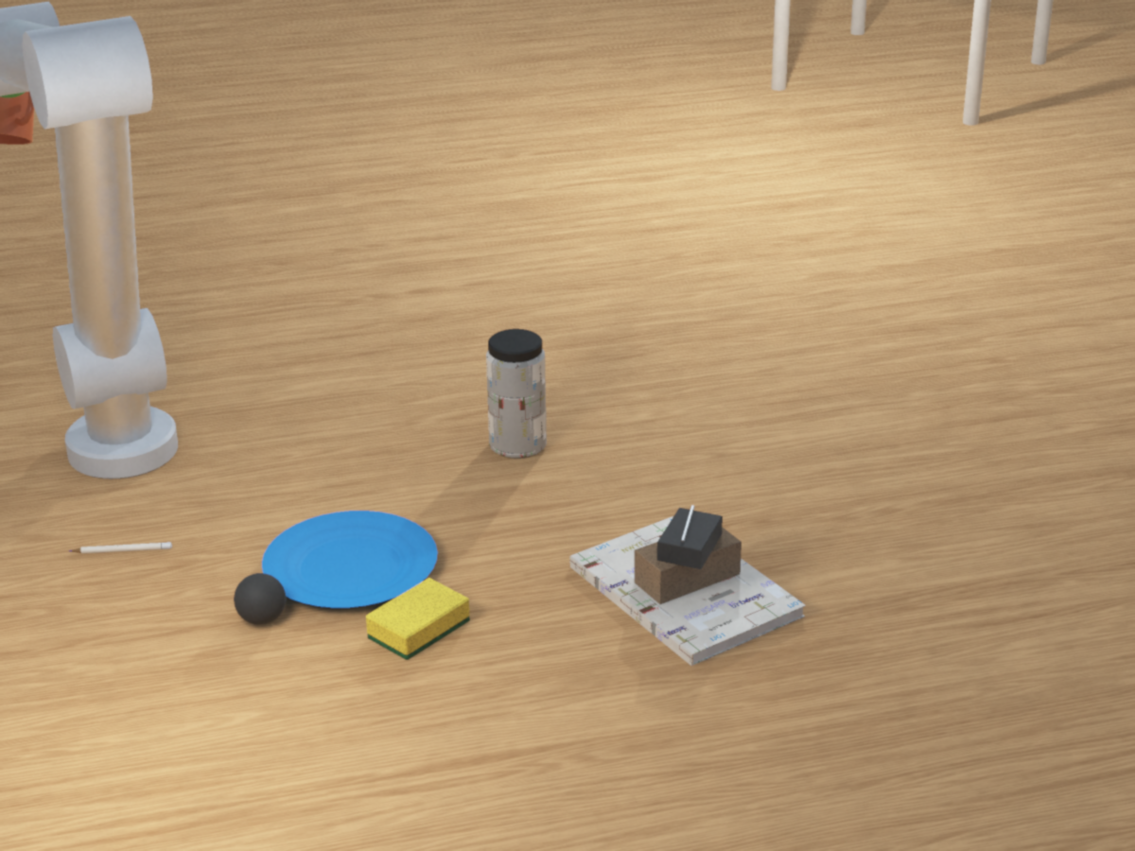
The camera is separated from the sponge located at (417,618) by 2.0 m.
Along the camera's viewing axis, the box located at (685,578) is 2.1 m out.
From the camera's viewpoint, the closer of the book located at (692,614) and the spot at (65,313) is the book located at (692,614).
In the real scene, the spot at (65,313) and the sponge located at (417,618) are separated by 1.0 m, point to point.
